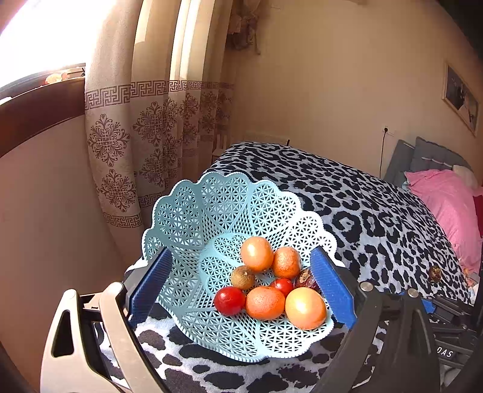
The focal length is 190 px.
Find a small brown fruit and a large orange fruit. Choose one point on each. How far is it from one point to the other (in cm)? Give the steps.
Small brown fruit: at (242, 277), depth: about 17.1 cm
Large orange fruit: at (265, 302), depth: about 14.7 cm
Gap in the image plane: about 2.6 cm
Depth gap = 17.1 - 14.7 = 2.4 cm
Distance = sqrt(gap in the image plane^2 + depth gap^2) = sqrt(2.6^2 + 2.4^2) = 3.5 cm
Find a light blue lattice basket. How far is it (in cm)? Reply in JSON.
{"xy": [203, 221], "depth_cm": 22.6}
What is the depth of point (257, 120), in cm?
159.0
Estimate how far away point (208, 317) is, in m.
0.141
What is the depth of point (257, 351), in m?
0.107
